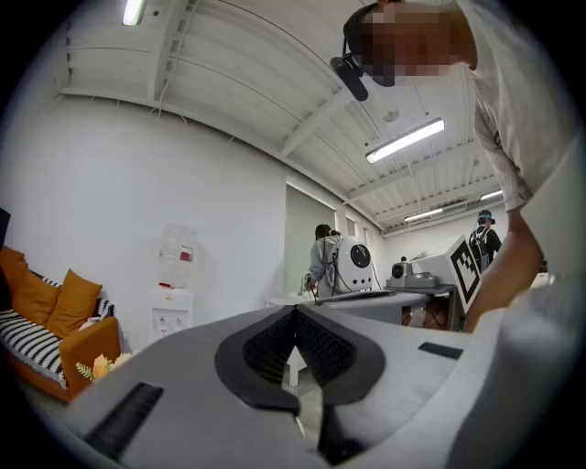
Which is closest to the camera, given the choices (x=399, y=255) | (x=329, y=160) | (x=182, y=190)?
(x=182, y=190)

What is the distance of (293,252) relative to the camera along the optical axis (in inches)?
79.26

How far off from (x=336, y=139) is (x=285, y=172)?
988 mm

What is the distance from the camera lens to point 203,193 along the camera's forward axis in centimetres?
129.0

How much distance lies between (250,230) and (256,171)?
882 millimetres

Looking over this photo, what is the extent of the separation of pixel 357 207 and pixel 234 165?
296.1 centimetres

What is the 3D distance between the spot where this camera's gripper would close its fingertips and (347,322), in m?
0.045

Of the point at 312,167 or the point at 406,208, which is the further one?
the point at 406,208

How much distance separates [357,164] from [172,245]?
2922 mm

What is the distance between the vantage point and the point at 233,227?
1.435 m

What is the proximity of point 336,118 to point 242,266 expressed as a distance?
2.275m

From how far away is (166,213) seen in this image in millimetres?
1009

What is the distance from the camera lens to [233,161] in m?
1.615

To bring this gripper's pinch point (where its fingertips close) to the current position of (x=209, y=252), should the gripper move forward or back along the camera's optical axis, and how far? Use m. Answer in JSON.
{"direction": "forward", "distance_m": 1.103}

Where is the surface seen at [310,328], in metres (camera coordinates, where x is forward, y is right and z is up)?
(0.083, 0.012, -0.064)

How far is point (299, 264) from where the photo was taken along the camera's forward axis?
2.041 m

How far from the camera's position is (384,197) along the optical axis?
10.462ft

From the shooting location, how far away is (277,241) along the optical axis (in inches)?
70.77

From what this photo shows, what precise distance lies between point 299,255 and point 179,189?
1751mm

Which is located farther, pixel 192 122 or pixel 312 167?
pixel 312 167

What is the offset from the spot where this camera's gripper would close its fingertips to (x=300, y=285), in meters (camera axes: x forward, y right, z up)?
(1.844, 0.095, -0.690)

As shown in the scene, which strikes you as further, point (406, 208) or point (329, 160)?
point (406, 208)

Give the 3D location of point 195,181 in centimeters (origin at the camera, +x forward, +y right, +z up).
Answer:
(124.9, -105.6, 57.0)

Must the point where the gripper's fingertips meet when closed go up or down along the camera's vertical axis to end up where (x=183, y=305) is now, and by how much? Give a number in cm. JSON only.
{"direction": "down", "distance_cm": 42.8}

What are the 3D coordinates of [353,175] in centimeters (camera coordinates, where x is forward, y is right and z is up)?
(257.8, 123.3, 122.1)

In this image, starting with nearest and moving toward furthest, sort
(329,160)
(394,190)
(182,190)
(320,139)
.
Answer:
1. (182,190)
2. (320,139)
3. (329,160)
4. (394,190)

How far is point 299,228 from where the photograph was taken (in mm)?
2227
